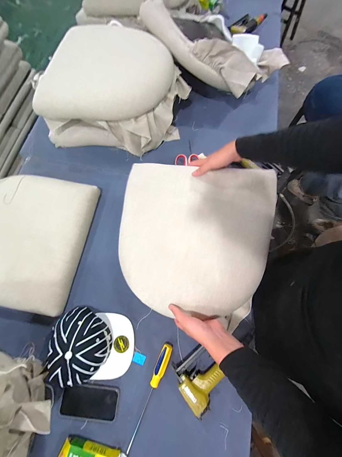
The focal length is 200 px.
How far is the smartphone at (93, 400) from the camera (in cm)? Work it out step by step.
Opposite edges: (62, 398), (117, 406)
Actual span across the view ~ 16.0 cm
Apparent span = sqrt((117 - 62)**2 + (406 - 398)**2) = 56 px
Distance = focal length * actual span / apparent span = 200 * 16.0 / 56 = 57.1 cm
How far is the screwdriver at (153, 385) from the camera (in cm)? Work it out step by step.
Opposite edges: (168, 344), (127, 456)
Actual span across the view ~ 34.5 cm
Apparent span = sqrt((168 - 127)**2 + (456 - 344)**2) = 119 px
Distance = focal length * actual span / apparent span = 200 * 34.5 / 119 = 58.0 cm
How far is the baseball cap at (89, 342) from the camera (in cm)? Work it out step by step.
Opposite edges: (48, 347), (134, 347)
Actual span across the view ~ 24.6 cm
Apparent span = 134 - 48 = 86 px
Distance = focal length * actual span / apparent span = 200 * 24.6 / 86 = 57.2 cm
